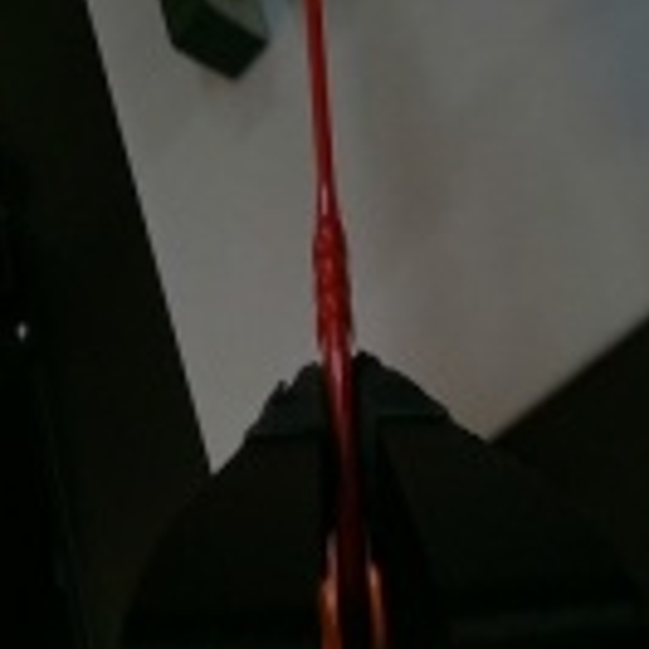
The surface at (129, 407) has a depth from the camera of 33.9 cm.
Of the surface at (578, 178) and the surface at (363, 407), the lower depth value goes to the surface at (363, 407).
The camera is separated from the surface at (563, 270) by 22.7 cm.
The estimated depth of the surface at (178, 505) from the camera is 31.6 cm.
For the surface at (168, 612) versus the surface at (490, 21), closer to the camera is the surface at (168, 612).
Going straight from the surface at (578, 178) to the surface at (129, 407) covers 20.6 cm.
